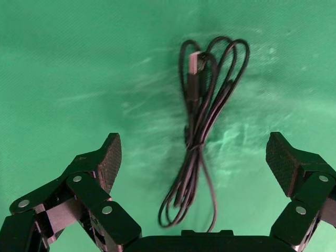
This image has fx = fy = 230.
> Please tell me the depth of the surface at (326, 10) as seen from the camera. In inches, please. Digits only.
6.0
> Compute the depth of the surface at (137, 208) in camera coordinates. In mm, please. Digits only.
200
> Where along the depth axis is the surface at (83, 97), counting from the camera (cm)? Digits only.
16.6
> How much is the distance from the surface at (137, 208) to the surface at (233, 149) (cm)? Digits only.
9.7
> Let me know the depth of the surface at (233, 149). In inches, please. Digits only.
7.3
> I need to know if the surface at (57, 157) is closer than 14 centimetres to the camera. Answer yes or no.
No
